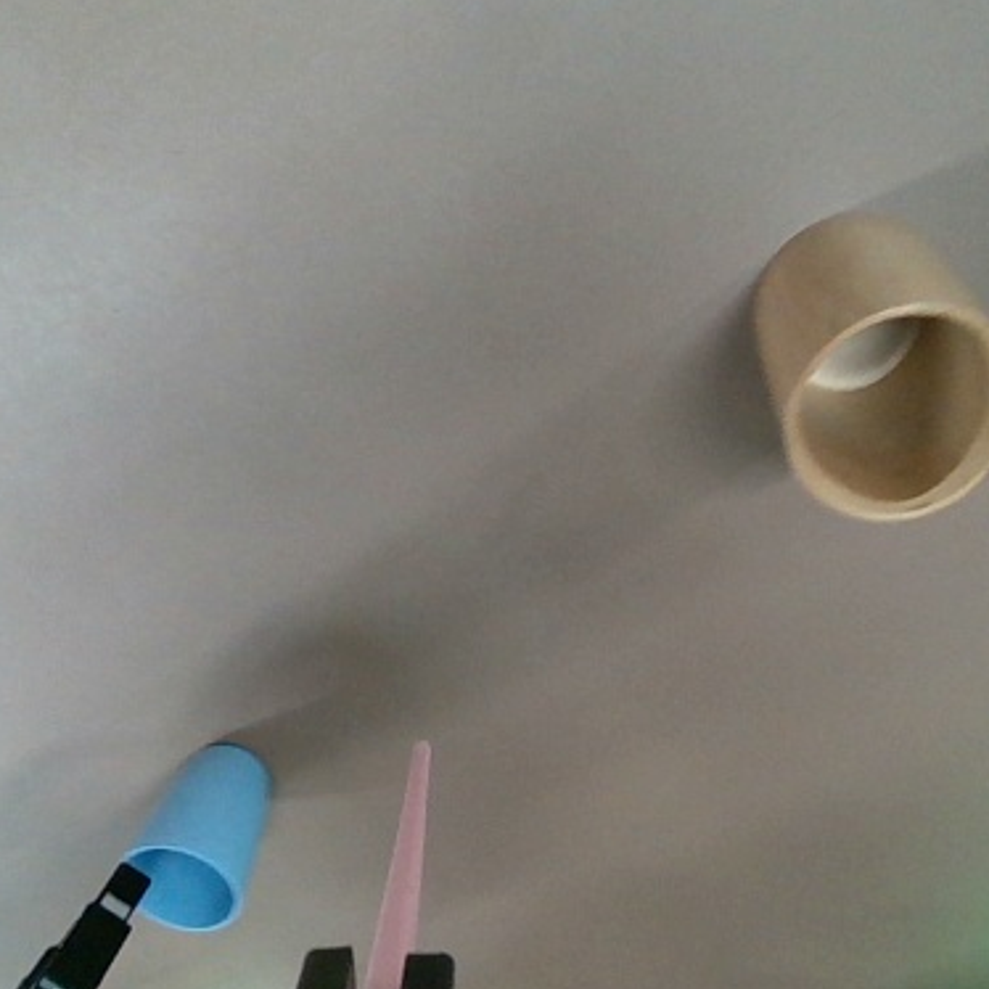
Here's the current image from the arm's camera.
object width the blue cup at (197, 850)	66 millimetres
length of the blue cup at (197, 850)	118 millimetres
